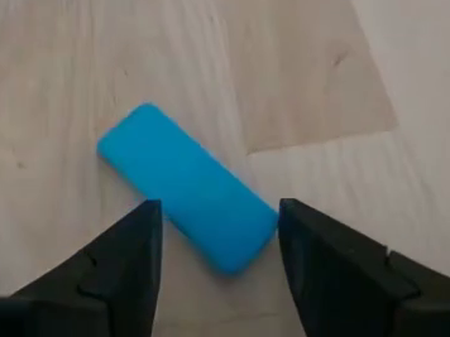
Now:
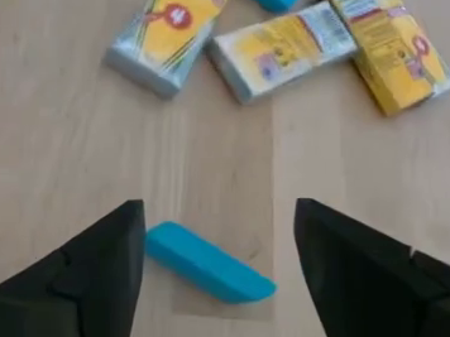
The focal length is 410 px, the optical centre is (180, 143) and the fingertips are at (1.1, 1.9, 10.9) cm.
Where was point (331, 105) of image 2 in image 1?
out of view
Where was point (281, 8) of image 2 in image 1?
out of view
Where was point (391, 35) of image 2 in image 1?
out of view
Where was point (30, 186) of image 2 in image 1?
[48, 79]
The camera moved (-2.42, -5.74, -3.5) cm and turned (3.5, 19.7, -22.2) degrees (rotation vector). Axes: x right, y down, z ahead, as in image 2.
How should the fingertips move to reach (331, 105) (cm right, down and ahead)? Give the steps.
Same point in image 1: out of view, so can't triangulate
Estimated depth ≈ 25.0 cm
Right of the camera = (x − centre x) × depth ÷ focal length = (331 − 180) × 25.0 ÷ 410 = 9.2 cm
Down from the camera = (y − centre y) × depth ÷ focal length = (105 − 143) × 25.0 ÷ 410 = -2.3 cm
From the fingertips = (right, down, depth) − fingertips = (9.2, -2.3, 25.0) − (1.1, 1.9, 10.9) = (8.1, -4.2, 14.1) cm
Between the fingers? no
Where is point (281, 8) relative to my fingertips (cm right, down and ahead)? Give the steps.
Same point in image 1: out of view, so can't triangulate
Estimated depth ≈ 25.5 cm
Right of the camera = (x − centre x) × depth ÷ focal length = (281 − 180) × 25.5 ÷ 410 = 6.3 cm
Down from the camera = (y − centre y) × depth ÷ focal length = (8 − 143) × 25.5 ÷ 410 = -8.4 cm
From the fingertips = (right, down, depth) − fingertips = (6.3, -8.4, 25.5) − (1.1, 1.9, 10.9) = (5.2, -10.3, 14.6) cm
Between the fingers? no
